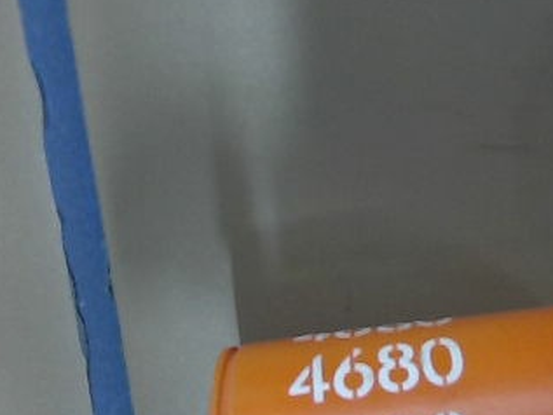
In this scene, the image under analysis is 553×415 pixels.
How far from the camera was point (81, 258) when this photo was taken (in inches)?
7.68

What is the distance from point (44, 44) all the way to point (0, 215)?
0.041 m

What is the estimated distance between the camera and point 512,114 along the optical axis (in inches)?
6.88

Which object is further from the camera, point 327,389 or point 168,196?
point 168,196

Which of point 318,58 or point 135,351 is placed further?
point 135,351

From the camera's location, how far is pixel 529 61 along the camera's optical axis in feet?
0.560

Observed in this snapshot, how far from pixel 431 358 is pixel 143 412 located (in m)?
0.080

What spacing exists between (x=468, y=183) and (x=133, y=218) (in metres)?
0.077

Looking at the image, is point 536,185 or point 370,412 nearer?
point 370,412

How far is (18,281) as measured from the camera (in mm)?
198

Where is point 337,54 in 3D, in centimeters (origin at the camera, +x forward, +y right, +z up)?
(17.5, 1.3, 3.3)

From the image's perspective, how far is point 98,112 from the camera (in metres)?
0.184

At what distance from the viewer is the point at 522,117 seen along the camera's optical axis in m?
0.175

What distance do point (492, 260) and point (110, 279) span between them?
0.089 m

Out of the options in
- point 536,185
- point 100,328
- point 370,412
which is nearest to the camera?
point 370,412

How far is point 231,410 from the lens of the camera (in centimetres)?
16.2

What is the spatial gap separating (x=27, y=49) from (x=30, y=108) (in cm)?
1.3

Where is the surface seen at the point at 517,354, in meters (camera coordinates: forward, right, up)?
(0.157, 0.048, -0.030)

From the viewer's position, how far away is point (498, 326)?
0.165 m

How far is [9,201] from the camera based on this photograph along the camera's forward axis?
192mm

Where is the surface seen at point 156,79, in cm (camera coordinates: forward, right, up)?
(18.1, -2.6, 2.8)

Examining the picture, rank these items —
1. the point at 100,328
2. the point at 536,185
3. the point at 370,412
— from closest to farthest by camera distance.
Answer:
the point at 370,412 < the point at 536,185 < the point at 100,328

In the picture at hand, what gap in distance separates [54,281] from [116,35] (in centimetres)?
6.0
